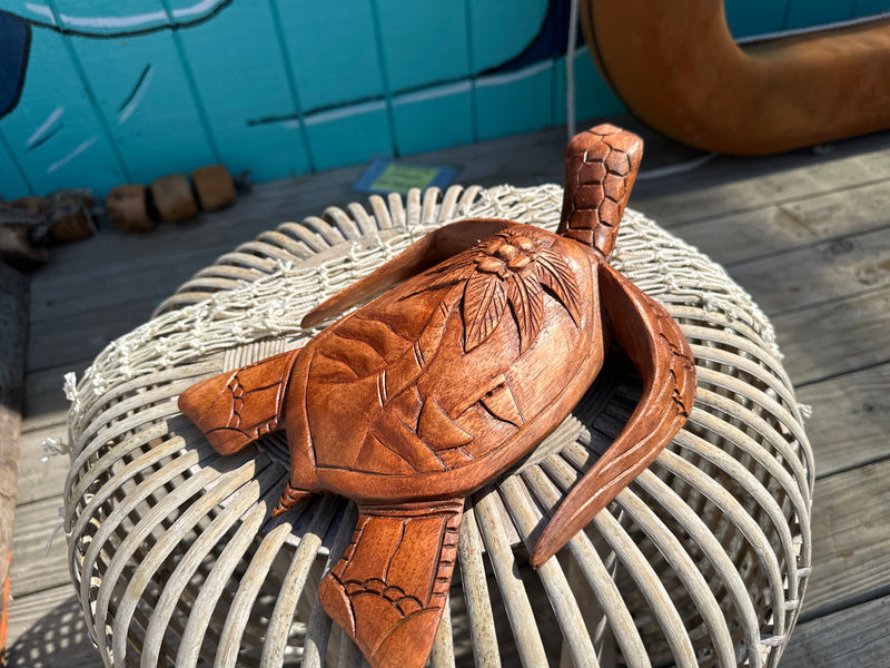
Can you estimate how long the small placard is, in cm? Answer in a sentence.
Tip to tip, the small placard measures about 12.6 cm.
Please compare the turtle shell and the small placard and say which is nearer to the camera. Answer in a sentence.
Measured from the camera, the closer of the turtle shell and the small placard is the turtle shell.
